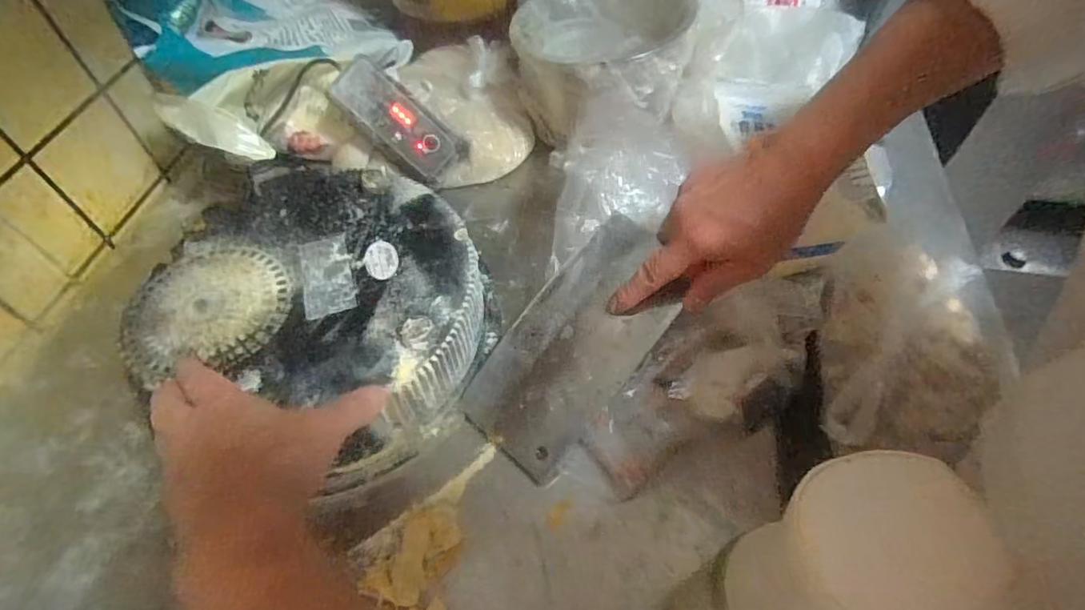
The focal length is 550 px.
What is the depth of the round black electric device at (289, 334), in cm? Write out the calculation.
Opposite edges: (304, 163), (143, 403)
True span ≈ 22.6 cm
Span in pixels = sqrt((304 - 143)^2 + (403 - 163)^2) = 289 px
Depth = focal length * true span / span in pixels = 550 * 22.6 / 289 = 43.0 cm
